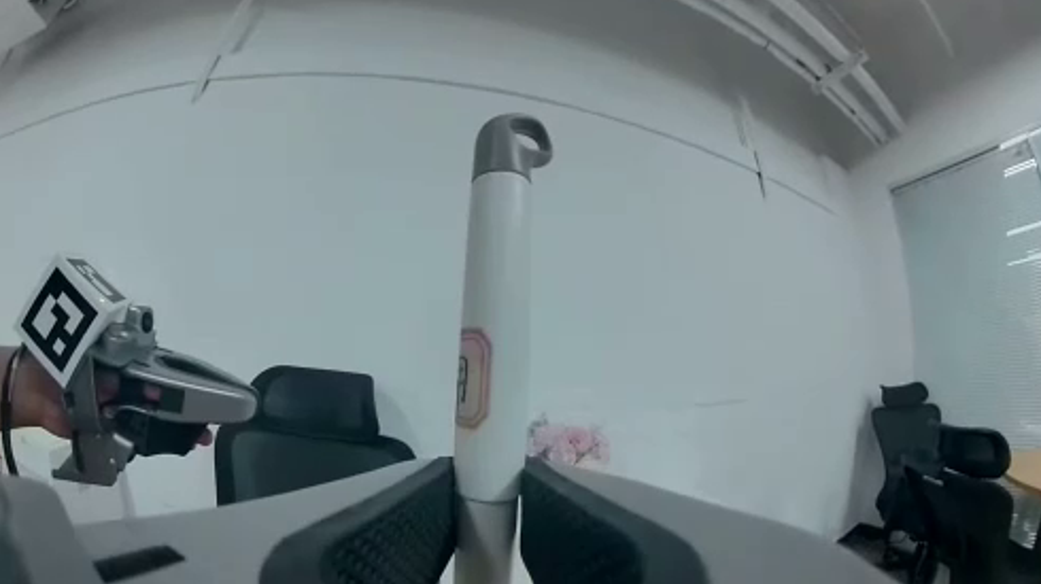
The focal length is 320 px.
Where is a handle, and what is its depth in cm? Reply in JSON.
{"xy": [496, 325], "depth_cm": 9.7}
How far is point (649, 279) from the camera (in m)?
1.037
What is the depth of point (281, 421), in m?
0.687
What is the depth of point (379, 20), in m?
0.984
